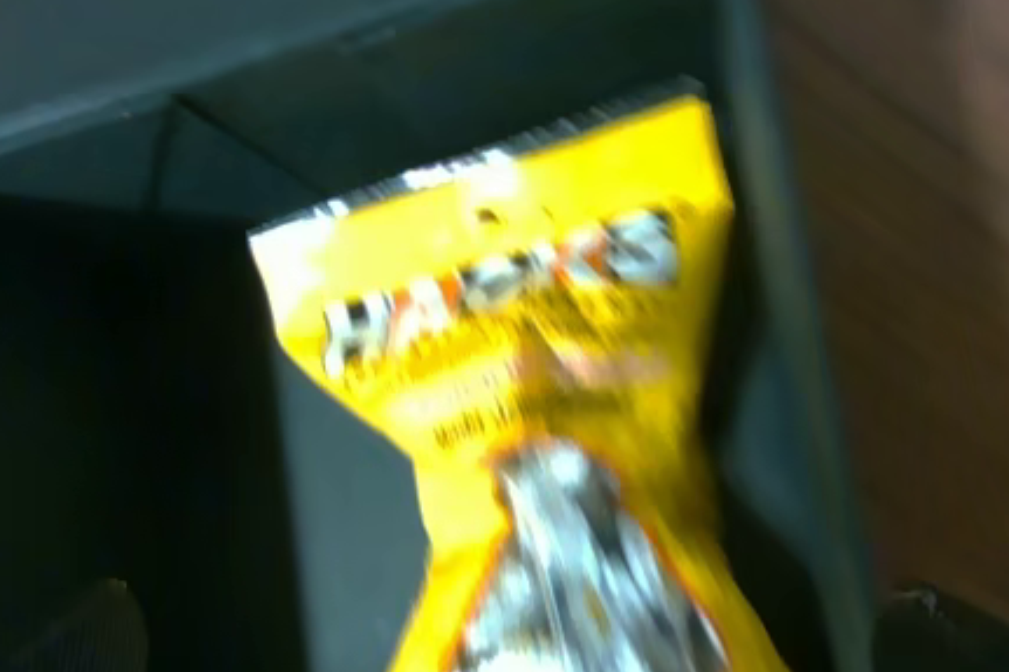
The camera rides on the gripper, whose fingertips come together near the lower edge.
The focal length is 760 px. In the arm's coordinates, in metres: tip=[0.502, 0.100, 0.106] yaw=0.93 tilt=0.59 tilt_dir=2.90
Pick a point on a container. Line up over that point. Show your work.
Container: pixel (188, 85)
Spot straight below the gripper: (609, 540)
Offset right in the image: about -0.078 m
Offset up in the image: about 0.101 m
Image right, in the arm's axes = (cos(yaw), sin(yaw)) = (cos(0.93), sin(0.93)) = (0.598, 0.802)
Image up, in the arm's axes = (-sin(yaw), cos(yaw)) = (-0.802, 0.598)
Move = offset right * image right + offset up * image up = -0.078 * (0.598, 0.802) + 0.101 * (-0.802, 0.598) = (-0.128, -0.002) m
Target = tip + move = (0.502, 0.100) + (-0.128, -0.002) = (0.374, 0.098) m
Distance to move = sqrt((-0.128)^2 + (-0.002)^2) = 0.128 m
Lined up already (within 0.02 m)? 0.128 >= 0.02, so no
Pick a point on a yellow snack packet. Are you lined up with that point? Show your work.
Yellow snack packet: pixel (495, 296)
Spot straight below the gripper: (609, 540)
Offset right in the image: about -0.019 m
Offset up in the image: about 0.058 m
Image right, in the arm's axes = (cos(yaw), sin(yaw)) = (cos(0.93), sin(0.93)) = (0.598, 0.802)
Image up, in the arm's axes = (-sin(yaw), cos(yaw)) = (-0.802, 0.598)
Move = offset right * image right + offset up * image up = -0.019 * (0.598, 0.802) + 0.058 * (-0.802, 0.598) = (-0.058, 0.019) m
Target = tip + move = (0.502, 0.100) + (-0.058, 0.019) = (0.444, 0.119) m
Distance to move = sqrt((-0.058)^2 + 0.019^2) = 0.061 m
Lined up (within 0.02 m)? 0.061 >= 0.02, so no
